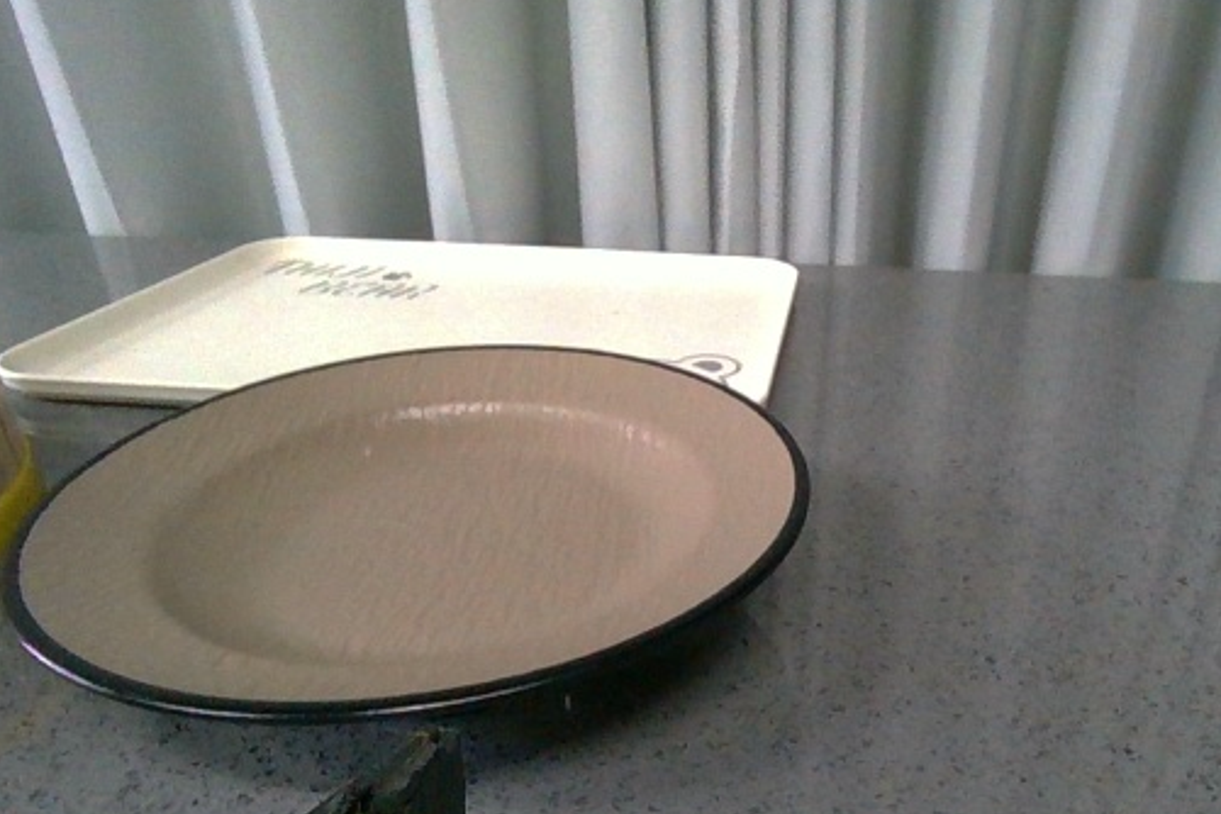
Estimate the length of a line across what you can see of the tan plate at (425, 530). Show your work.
Actual size ~ 21.2 cm
Edges: (3, 573), (806, 493)
Apparent size = sqrt((806 - 3)**2 + (573 - 493)**2) = 807 px
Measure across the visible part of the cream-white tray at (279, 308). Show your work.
Actual size ~ 39.8 cm
Edges: (76, 321), (785, 318)
Apparent size = sqrt((785 - 76)**2 + (321 - 318)**2) = 709 px
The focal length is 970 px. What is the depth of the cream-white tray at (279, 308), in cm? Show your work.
Depth = focal length * actual size / apparent size = 970 * 39.8 / 709 = 54.5 cm
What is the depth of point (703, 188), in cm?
68.5
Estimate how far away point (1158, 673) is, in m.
0.297
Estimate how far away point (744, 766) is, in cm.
25.7
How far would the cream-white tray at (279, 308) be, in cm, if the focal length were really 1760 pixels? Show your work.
Depth = focal length * actual size / apparent size = 1760 * 39.8 / 709 = 98.8 cm
